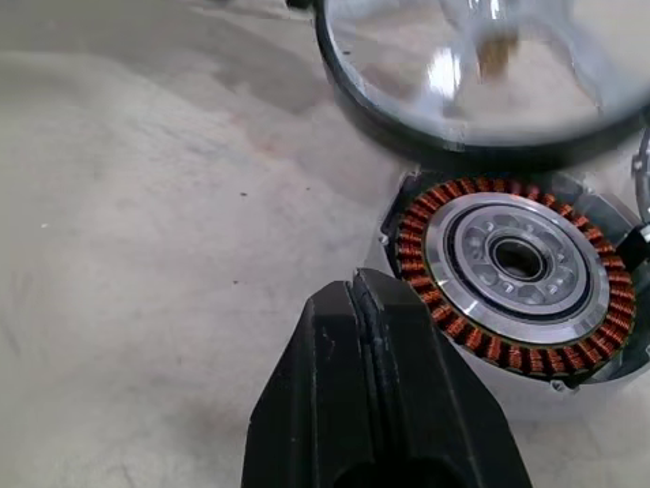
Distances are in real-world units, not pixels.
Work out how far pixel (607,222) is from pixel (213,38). The direct distance between pixel (607,222) and pixel (213,38) works out to 200 millimeters.
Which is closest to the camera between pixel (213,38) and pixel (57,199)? Weighing pixel (213,38) against pixel (57,199) for camera distance, the nearer is pixel (57,199).
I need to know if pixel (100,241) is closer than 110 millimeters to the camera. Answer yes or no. no
